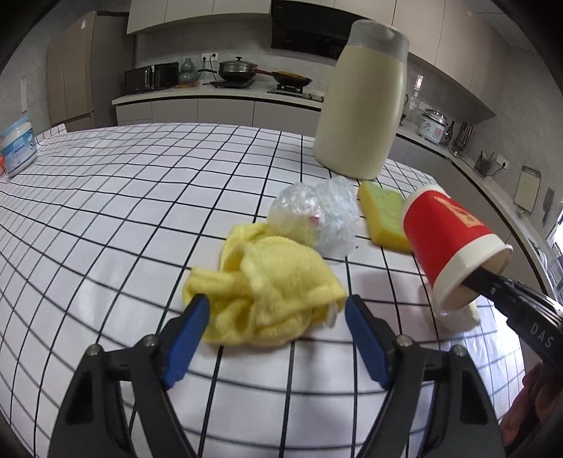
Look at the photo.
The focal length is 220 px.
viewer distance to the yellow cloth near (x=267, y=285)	0.100 m
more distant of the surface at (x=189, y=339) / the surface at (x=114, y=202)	the surface at (x=114, y=202)
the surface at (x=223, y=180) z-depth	0.257 m
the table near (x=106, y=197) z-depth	0.207 m
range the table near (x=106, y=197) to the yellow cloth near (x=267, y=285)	0.249 m
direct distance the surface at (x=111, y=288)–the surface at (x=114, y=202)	0.125 m
